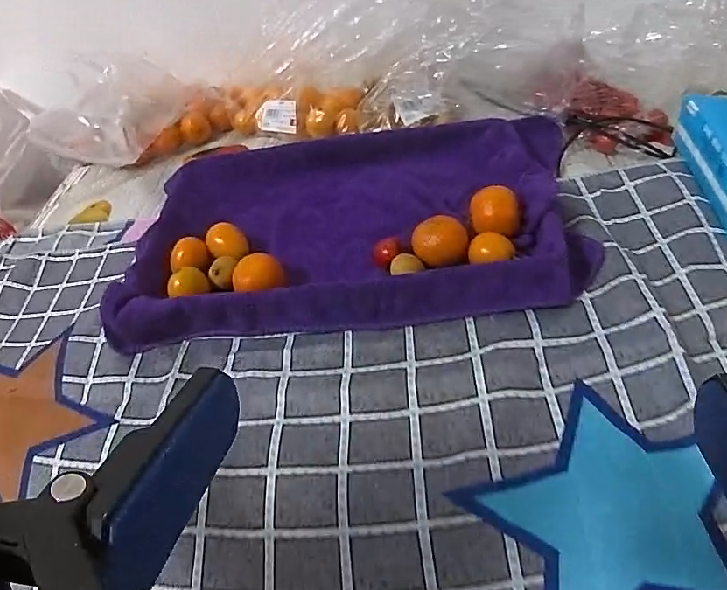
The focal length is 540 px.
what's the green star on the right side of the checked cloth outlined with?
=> That star's light blue, with a dark blue outline.
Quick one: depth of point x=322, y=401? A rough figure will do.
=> Around 340 mm.
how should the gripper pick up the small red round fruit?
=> Close the jaws slowly and grip lightly so it doesn't get crushed.
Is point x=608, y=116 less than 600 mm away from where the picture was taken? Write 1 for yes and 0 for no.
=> 1
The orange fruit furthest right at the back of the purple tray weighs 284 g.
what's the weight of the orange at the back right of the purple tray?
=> It weighs 284 g.
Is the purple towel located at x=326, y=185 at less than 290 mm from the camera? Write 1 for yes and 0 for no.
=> 0
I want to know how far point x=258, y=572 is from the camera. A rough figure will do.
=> It's roughly 262 mm from the lens.
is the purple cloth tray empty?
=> No, there are several fruits in it.
